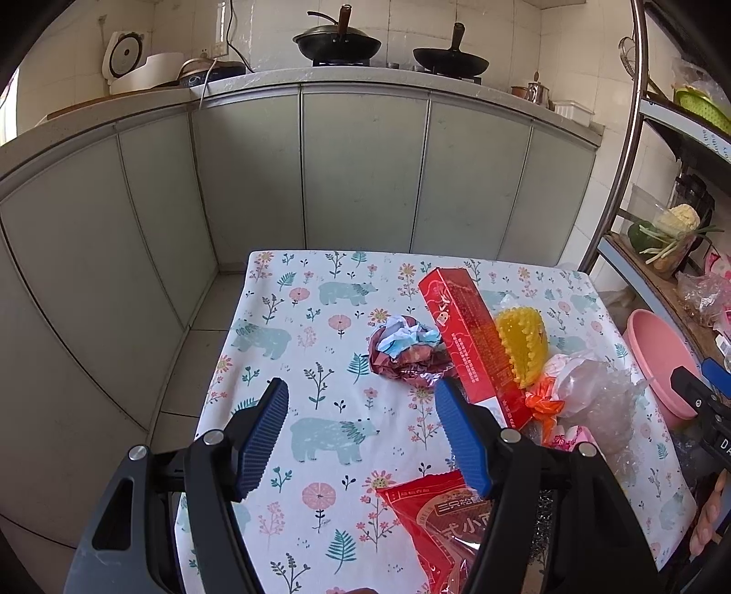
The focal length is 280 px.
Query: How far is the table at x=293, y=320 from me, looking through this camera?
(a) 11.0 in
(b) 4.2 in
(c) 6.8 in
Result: a
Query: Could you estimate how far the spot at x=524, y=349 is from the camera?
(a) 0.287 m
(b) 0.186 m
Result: b
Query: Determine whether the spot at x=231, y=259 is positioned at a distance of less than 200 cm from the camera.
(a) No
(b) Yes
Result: b
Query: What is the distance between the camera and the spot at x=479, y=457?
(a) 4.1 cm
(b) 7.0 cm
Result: b
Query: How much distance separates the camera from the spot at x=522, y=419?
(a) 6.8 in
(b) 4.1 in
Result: a
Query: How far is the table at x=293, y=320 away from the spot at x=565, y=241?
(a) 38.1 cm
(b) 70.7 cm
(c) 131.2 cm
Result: c
